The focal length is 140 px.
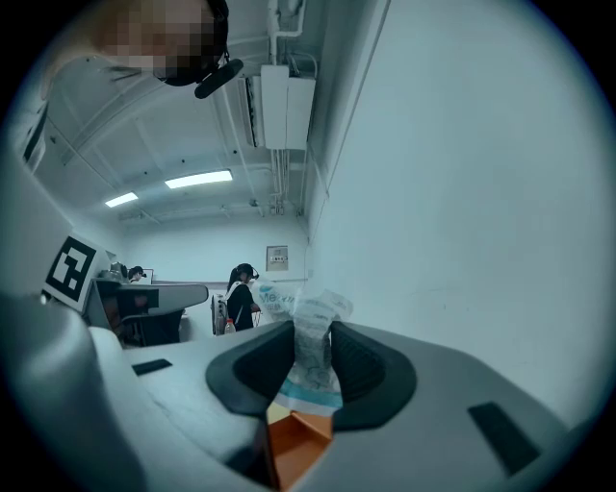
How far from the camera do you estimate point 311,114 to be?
149.4cm

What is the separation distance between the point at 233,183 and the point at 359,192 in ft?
9.034

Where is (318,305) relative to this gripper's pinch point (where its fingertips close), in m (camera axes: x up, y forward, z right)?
(0.011, -0.005, 0.012)

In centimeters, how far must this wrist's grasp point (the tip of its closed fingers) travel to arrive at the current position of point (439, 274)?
43.2

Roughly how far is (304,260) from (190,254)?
2.744 m

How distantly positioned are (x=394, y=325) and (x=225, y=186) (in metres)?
3.410

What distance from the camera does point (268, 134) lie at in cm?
143.3

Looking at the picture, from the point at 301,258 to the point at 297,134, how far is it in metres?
2.314

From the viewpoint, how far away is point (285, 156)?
6.759ft

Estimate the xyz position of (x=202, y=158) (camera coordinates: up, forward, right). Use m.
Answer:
(1.619, 2.011, -1.954)

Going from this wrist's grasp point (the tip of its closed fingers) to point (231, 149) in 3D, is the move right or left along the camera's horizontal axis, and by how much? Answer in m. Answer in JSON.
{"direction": "left", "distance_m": 1.361}

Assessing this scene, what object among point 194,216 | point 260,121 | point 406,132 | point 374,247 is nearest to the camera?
point 406,132

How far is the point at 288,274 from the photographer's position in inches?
118.64

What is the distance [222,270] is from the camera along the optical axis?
286.8 cm

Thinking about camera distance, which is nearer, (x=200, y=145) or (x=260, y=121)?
(x=260, y=121)

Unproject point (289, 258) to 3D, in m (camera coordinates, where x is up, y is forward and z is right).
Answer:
(-0.225, 3.122, -0.475)

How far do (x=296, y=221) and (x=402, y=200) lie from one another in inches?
119.81

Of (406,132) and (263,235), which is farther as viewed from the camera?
(263,235)

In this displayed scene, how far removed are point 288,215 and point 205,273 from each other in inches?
91.72

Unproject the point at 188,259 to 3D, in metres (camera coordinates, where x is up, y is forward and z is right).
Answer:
(-0.288, 2.817, -2.891)

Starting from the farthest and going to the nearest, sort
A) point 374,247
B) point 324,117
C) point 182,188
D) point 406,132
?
point 182,188 → point 324,117 → point 374,247 → point 406,132

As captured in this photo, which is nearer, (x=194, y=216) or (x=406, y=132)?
(x=406, y=132)

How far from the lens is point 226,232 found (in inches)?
123.03

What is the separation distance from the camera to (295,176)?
253.9 cm

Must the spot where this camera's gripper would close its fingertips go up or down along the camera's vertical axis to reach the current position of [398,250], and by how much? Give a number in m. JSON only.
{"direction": "up", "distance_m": 0.043}

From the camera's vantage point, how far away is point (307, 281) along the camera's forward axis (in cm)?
290.7

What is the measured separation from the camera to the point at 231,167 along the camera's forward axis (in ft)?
7.354
